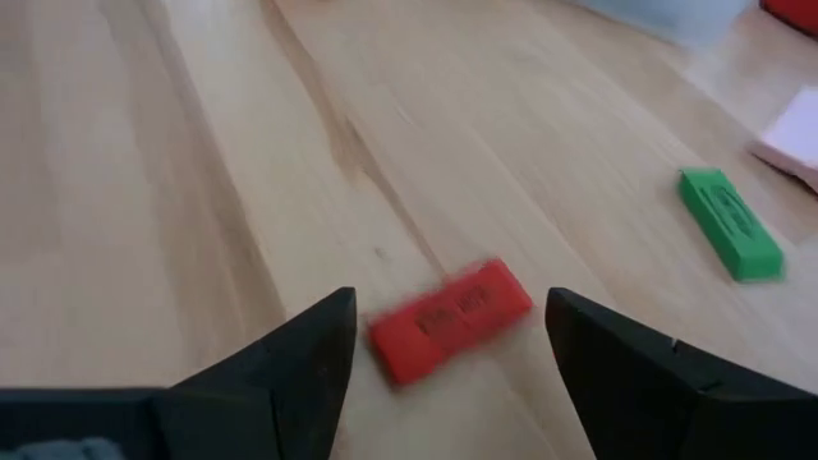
[request] Distance the end effector must still advance to draw level with the green eraser located at 745,247?
(A) 87 millimeters
(B) 45 millimeters
[reply] B
[request] What move do the gripper fingers need, in their own frame, to reach the red eraser located at 458,314? No need to be exact.
[reply] right: 3 millimeters, down: 6 millimeters, forward: 4 millimeters
[request] Quick one: lateral offset from the jaws to the green eraser located at 745,247?
(A) right: 114 millimeters
(B) left: 114 millimeters
[reply] A
